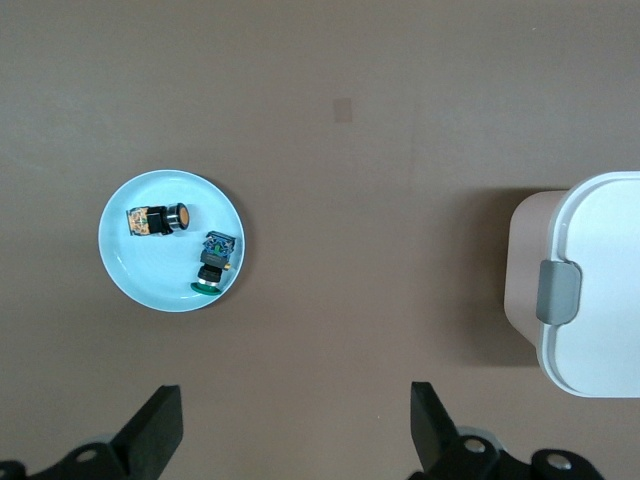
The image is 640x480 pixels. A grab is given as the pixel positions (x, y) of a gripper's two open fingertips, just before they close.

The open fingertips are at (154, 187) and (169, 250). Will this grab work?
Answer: Yes

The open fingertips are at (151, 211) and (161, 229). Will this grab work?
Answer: No

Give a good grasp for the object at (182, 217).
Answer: [[158, 197], [165, 241]]

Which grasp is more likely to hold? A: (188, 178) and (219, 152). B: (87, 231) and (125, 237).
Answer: B

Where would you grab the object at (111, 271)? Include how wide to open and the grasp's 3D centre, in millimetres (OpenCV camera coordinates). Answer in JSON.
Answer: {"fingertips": [[193, 260], [254, 260]], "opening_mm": 81, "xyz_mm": [-130, 22, 509]}

